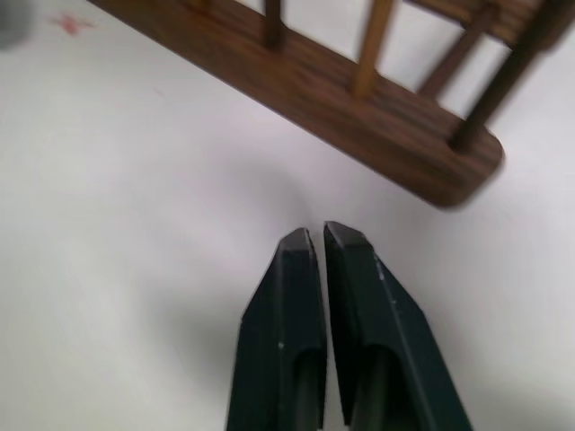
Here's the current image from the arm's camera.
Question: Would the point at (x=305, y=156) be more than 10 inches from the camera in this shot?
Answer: no

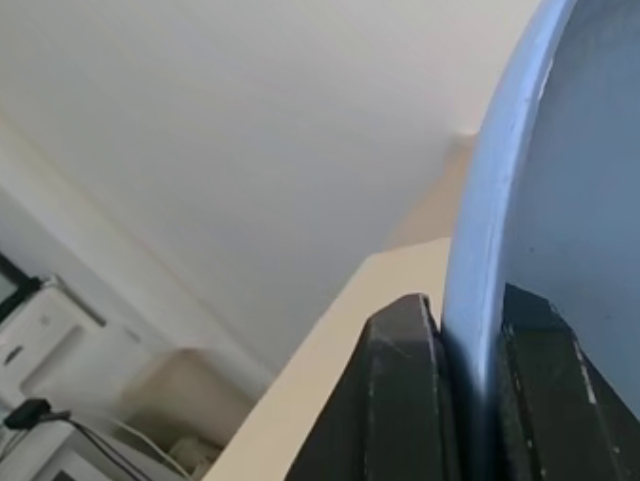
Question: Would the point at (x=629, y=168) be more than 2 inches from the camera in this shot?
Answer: yes

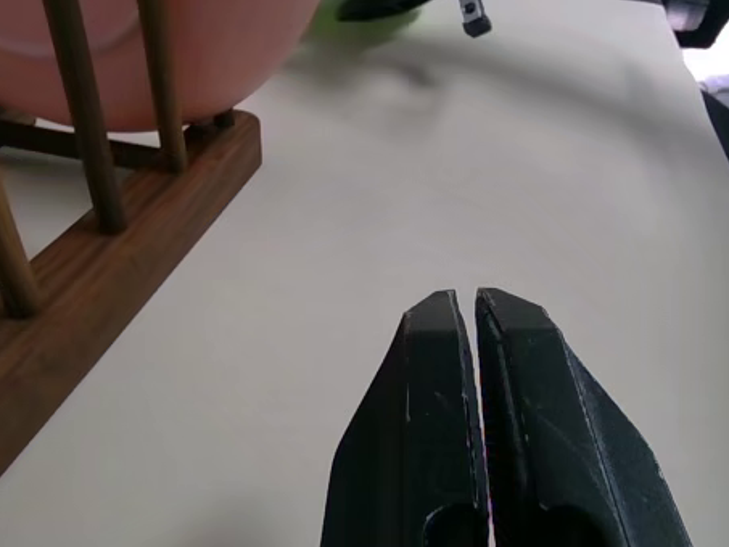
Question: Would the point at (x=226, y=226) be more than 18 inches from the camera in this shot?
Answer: no

